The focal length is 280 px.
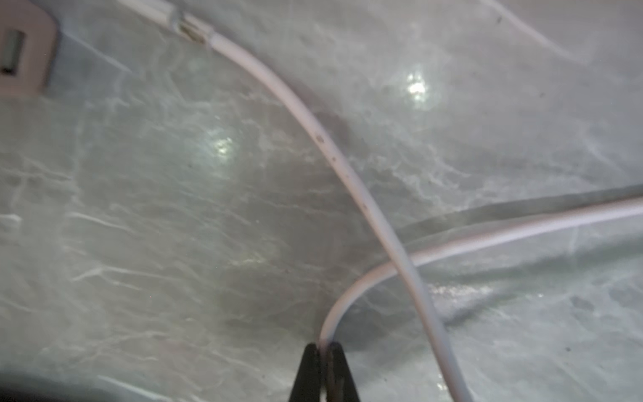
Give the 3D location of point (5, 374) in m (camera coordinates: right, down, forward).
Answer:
(-0.137, 0.071, 0.125)

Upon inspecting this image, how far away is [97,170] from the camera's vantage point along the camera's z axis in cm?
9.7

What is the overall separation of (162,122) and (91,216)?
0.142 feet

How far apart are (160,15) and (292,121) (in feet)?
0.16

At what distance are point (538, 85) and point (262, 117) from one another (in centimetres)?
7.8

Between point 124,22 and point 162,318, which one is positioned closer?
point 124,22

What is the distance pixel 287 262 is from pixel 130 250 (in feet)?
0.19

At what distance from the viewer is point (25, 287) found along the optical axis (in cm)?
11.3

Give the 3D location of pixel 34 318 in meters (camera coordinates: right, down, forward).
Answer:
(-0.115, 0.044, 0.116)

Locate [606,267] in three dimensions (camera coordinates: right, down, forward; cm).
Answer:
(8.6, 1.9, 8.4)

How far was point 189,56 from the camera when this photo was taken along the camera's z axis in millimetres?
84

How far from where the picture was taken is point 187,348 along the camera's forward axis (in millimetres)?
110

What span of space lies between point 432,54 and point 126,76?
0.299ft

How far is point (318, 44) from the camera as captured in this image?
79 mm

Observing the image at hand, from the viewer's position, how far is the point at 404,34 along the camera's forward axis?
3.00 inches

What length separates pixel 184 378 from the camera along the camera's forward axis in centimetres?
11.4

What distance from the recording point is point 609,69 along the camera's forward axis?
0.238ft

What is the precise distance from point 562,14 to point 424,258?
71mm

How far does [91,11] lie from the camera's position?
85 mm

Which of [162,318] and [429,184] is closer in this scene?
[429,184]
